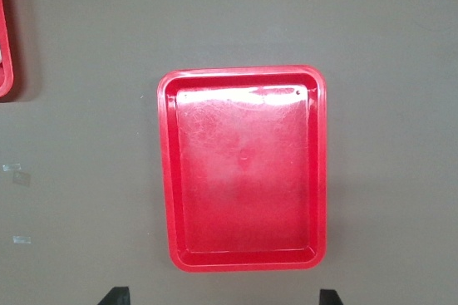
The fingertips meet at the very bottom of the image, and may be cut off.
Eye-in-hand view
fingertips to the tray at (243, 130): 0.399 m
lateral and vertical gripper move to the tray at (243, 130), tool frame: 0.006 m right and 0.098 m up
